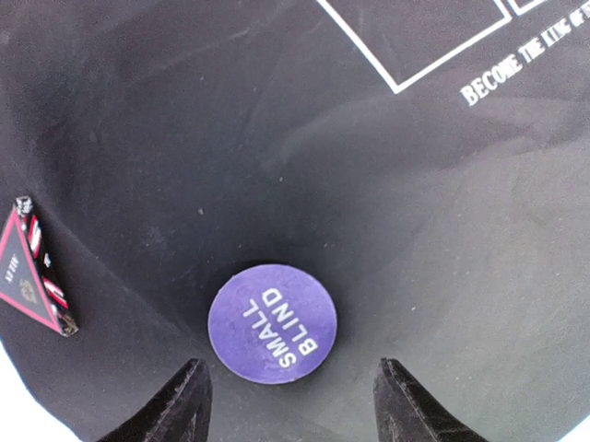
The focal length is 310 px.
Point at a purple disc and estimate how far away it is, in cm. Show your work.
Pixel: (273, 313)
Opposite edges: (208, 324), (336, 324)
Apparent span = 336 - 208 = 128 px
Real span ≈ 4.8 cm
Distance from the camera = focal length × real span / apparent span = 310 × 4.8 / 128 = 11.6 cm
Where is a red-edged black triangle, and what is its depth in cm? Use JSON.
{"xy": [21, 287], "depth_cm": 11.3}
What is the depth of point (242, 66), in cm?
10.3
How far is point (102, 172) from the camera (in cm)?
11.1
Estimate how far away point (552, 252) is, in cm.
10.7
